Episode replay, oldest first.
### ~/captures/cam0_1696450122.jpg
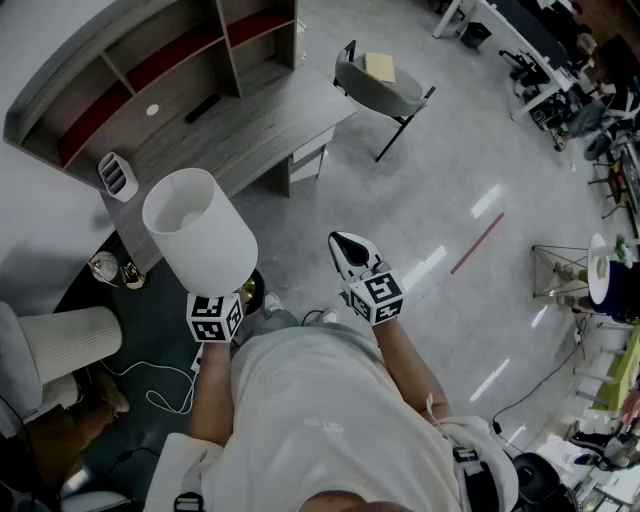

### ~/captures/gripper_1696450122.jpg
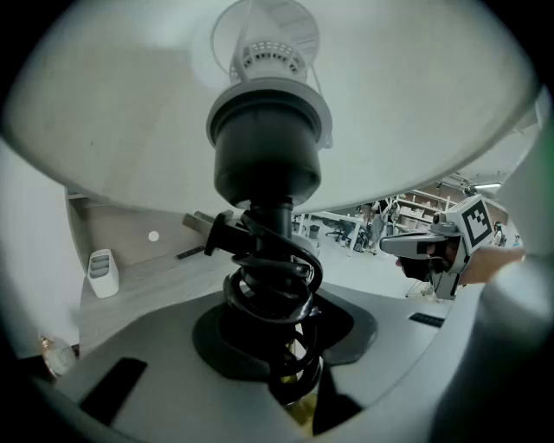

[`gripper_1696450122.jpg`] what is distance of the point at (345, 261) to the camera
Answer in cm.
About 210 centimeters.
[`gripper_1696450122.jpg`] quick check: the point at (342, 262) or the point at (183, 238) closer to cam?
The point at (183, 238).
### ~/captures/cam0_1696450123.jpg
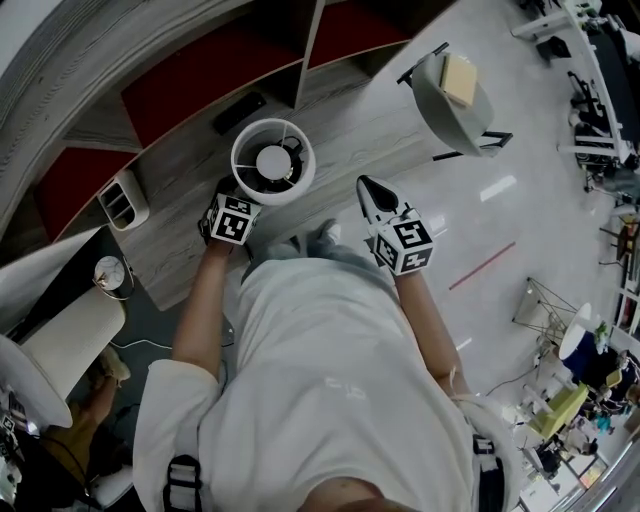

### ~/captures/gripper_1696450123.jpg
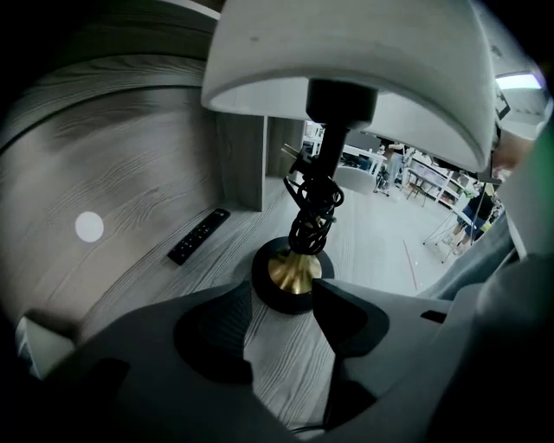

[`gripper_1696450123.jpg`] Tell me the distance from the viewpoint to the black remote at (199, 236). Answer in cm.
About 26 centimeters.
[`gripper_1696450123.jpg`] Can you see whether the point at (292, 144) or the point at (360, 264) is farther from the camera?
The point at (292, 144).
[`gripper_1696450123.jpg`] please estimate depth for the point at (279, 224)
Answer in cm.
About 32 centimeters.
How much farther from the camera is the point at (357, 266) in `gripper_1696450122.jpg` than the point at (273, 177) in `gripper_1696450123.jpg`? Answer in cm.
141 centimeters.
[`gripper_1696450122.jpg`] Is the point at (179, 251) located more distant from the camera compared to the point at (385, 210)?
Nope.
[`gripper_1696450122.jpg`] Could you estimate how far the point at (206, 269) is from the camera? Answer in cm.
About 57 centimeters.
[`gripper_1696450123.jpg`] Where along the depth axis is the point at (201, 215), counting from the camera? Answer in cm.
About 31 centimeters.
